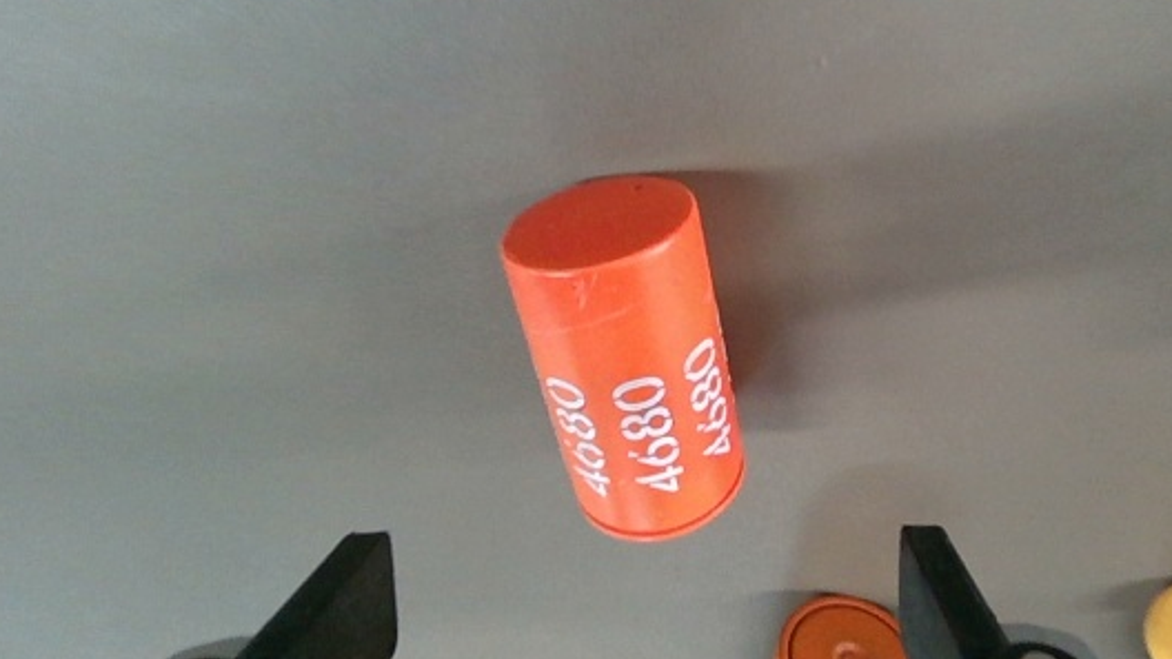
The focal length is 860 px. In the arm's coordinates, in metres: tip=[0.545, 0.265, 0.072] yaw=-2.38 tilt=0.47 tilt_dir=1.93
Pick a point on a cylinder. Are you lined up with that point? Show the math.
Cylinder: at (629, 358)
Going straight down, the gripper lands at: (696, 401)
Error right in the picture ≈ -0.012 m
Error up in the picture ≈ 0.016 m
Picture right, in the arm's axes = (cos(yaw), sin(yaw)) = (cos(-2.38), sin(-2.38)) = (-0.724, -0.690)
Picture up, in the arm's axes = (-sin(yaw), cos(yaw)) = (0.690, -0.724)
Move = error right × picture right + error up × picture up = -0.012 × (-0.724, -0.690) + 0.016 × (0.690, -0.724) = (0.020, -0.003) m
Target = tip + move = (0.545, 0.265) + (0.020, -0.003) = (0.565, 0.262) m
Distance to move = √(0.020² + (-0.003)²) = 0.02022 m
Lined up (within 0.02 m)? 0.02022 ≥ 0.02, so no
